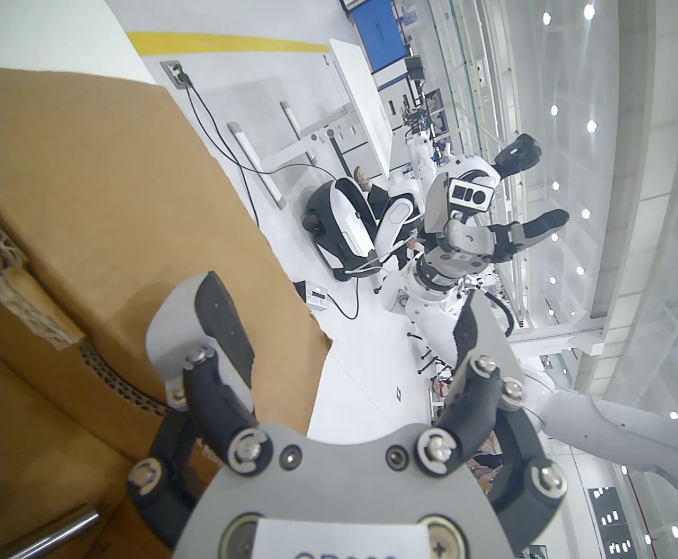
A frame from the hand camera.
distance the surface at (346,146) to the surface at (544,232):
2.77 m
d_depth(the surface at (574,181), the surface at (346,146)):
4.10 m
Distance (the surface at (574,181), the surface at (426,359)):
7.12 m
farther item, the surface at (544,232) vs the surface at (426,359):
the surface at (426,359)
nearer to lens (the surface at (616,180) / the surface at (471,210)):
the surface at (471,210)
